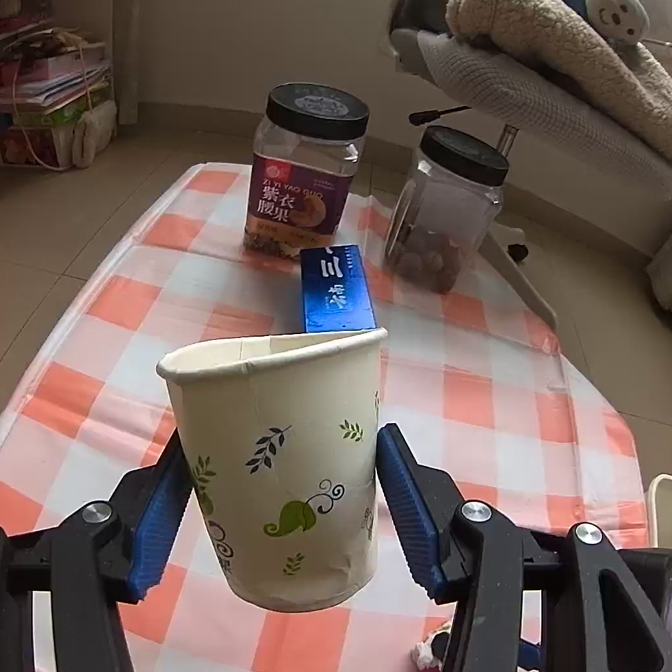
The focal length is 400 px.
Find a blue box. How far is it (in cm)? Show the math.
Pixel: (338, 290)
Endpoints: (301, 290), (368, 287)
Size in pixels = sqrt((368 - 301)^2 + (290 - 287)^2) = 67 px
Real size ≈ 5.7 cm
Depth = focal length * real size / size in pixels = 400 * 5.7 / 67 = 34.0 cm
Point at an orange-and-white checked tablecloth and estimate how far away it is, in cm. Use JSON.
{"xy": [192, 296], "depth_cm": 37.2}
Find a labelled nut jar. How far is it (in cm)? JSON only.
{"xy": [305, 179], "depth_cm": 34.1}
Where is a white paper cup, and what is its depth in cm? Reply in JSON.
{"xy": [283, 465], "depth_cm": 9.0}
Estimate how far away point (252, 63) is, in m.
1.007
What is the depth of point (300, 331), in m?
0.363
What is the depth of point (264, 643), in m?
0.198
